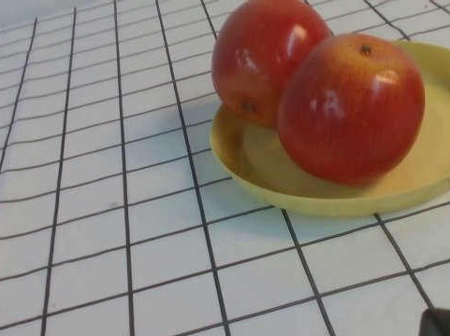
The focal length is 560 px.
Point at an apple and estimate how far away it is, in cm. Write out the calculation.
Position in the image: (353, 103)
Edges: (328, 179), (375, 37)
Span in the image = √((375 − 328)² + (179 − 37)²) = 150 px
Physical span ≈ 7.9 cm
Distance from the camera = focal length × physical span ÷ span in the image = 560 × 7.9 ÷ 150 = 29.5 cm
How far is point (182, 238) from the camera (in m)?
0.337
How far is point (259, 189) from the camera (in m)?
0.321
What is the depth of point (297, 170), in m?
0.358
